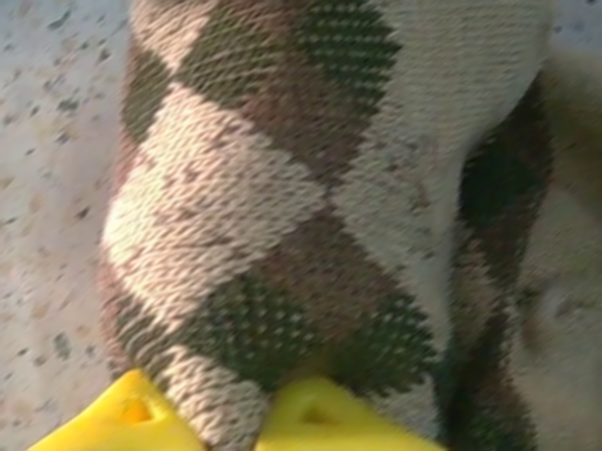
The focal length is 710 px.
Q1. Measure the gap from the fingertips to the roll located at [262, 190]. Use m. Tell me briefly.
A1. The distance separating the roll located at [262, 190] from the fingertips is 0.033 m.

